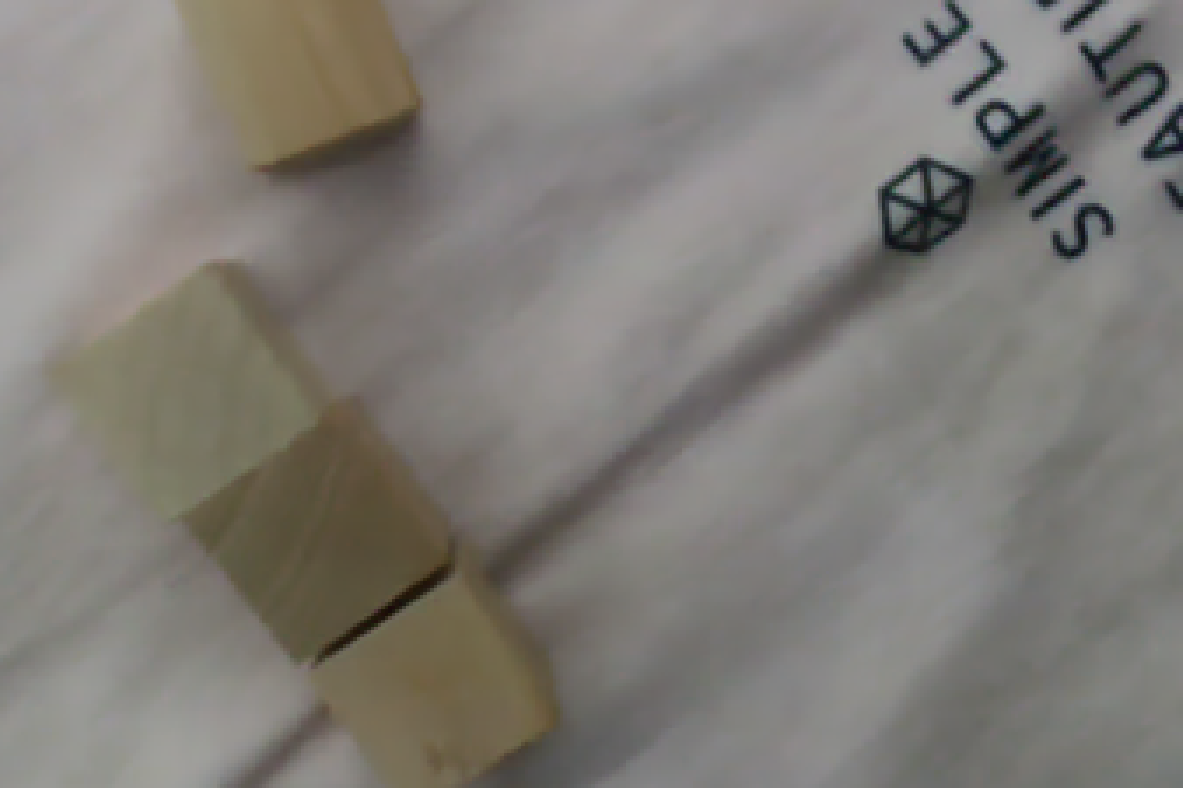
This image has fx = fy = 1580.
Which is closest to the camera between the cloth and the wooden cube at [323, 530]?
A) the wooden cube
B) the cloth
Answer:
A
